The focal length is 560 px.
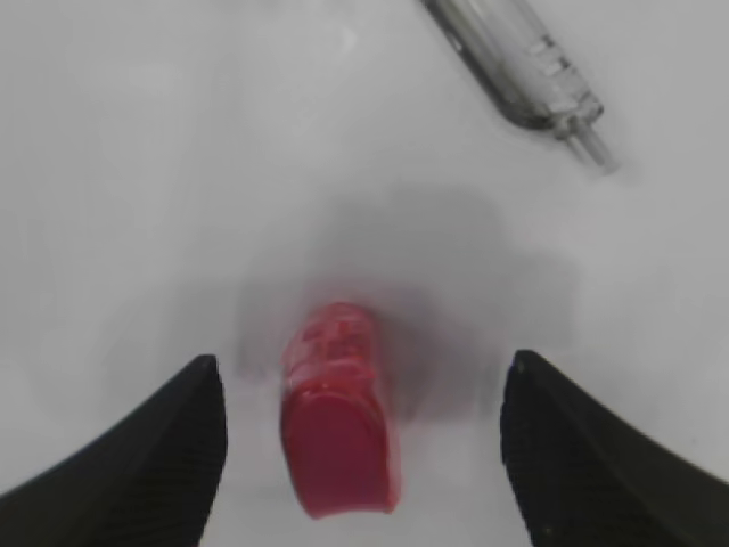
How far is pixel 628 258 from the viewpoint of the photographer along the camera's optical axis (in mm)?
124

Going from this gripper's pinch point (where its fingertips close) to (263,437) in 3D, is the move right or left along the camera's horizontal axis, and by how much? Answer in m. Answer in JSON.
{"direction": "left", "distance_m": 0.024}

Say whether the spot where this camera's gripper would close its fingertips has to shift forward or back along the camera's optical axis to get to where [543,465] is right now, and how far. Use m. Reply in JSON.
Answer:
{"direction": "back", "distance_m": 0.022}

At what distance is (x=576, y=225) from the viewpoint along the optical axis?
12.2 centimetres

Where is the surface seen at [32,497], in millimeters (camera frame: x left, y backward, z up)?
(41, -69, -30)

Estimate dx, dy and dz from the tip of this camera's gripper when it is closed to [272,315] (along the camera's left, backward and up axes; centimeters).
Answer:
(2.1, -0.8, 1.1)

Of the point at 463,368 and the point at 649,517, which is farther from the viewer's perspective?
the point at 463,368

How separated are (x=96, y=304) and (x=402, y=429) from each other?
7.8cm

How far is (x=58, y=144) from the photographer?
12.1 cm

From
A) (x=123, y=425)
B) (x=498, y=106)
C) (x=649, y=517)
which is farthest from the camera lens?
(x=498, y=106)

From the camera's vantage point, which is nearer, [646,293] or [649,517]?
[649,517]

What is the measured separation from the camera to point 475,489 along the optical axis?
0.455 feet

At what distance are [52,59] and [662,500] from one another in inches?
5.20

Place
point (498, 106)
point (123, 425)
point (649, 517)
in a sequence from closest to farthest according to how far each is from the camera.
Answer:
point (649, 517) → point (123, 425) → point (498, 106)

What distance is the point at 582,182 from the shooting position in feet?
0.394

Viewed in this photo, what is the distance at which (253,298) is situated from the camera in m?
0.128

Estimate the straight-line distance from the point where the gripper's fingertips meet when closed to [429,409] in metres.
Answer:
0.024

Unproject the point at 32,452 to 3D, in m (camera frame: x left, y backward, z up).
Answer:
(0.083, -0.140, -0.050)

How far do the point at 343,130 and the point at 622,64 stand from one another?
0.192ft

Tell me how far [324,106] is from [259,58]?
16mm

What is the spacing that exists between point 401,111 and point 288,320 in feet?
0.176

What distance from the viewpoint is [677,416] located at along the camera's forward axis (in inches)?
5.21

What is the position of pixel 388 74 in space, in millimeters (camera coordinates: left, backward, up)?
(-5, -116, 37)

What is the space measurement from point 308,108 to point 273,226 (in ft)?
0.087

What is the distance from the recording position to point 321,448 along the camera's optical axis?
0.323 ft

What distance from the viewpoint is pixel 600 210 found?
4.78 inches
